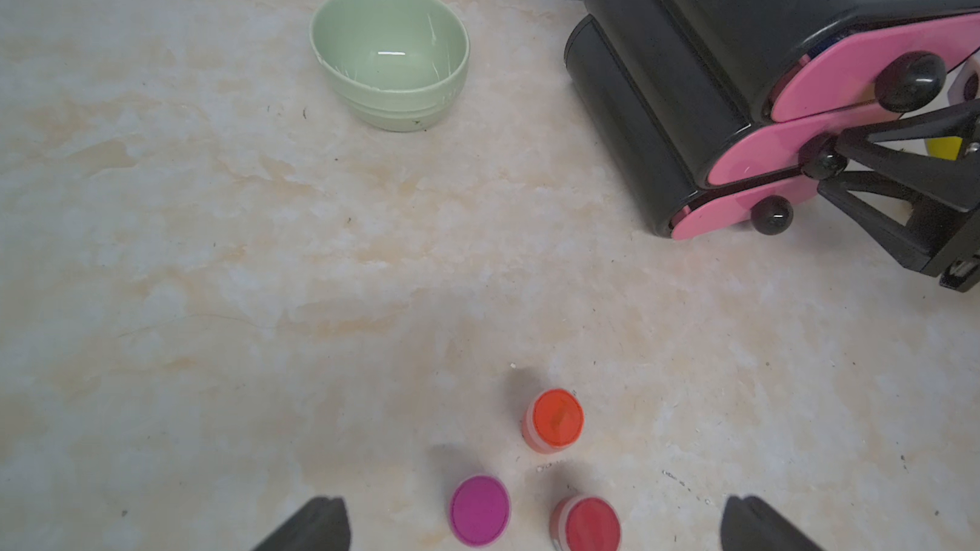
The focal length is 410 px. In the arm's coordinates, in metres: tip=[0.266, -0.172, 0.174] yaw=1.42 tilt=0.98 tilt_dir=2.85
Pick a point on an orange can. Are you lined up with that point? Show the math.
Orange can: pixel (551, 424)
Going straight down, the gripper lands at: (468, 506)
Offset right in the image ≈ 0.045 m
Offset up in the image ≈ 0.038 m
Image right, in the arm's axes = (cos(yaw), sin(yaw)) = (cos(1.42), sin(1.42)) = (0.150, 0.989)
Image up, in the arm's axes = (-sin(yaw), cos(yaw)) = (-0.989, 0.150)
Move = offset right * image right + offset up * image up = 0.045 * (0.150, 0.989) + 0.038 * (-0.989, 0.150) = (-0.031, 0.050) m
Target = tip + move = (0.266, -0.172) + (-0.031, 0.050) = (0.235, -0.122) m
Distance to move = sqrt((-0.031)^2 + 0.050^2) = 0.059 m
Lined up (within 0.02 m)? 0.059 >= 0.02, so no
